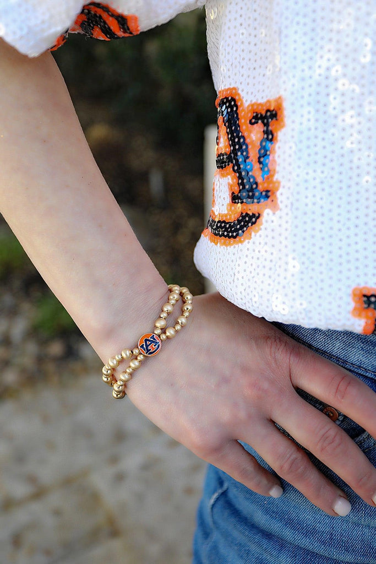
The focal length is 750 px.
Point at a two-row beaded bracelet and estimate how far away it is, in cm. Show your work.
Pixel: (148, 342)
Edge pixels: (111, 384), (190, 292)
Size in the image = √((190 − 111)² + (384 − 292)²) = 121 px
Real size ≈ 6.8 cm
Distance from the camera = focal length × real size / size in the image = 750 × 6.8 / 121 = 42.1 cm
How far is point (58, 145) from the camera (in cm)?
40.1
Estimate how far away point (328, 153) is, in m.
0.365
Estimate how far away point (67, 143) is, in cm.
40.5
